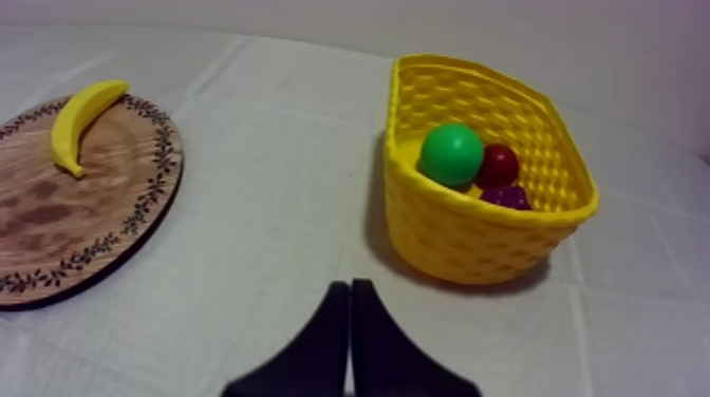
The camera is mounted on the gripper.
Camera distance of the spot at (676,20)? A rough figure will do.
Answer:
20 in.
Report the point-to-point distance between the spot at (56,277) and the spot at (676,20). A rough figure will do.
Answer:
35 in.
Is the spot at (251,172) nearer to the point the photo was taken from than the spot at (63,294)? Yes or no?
Answer:
No.
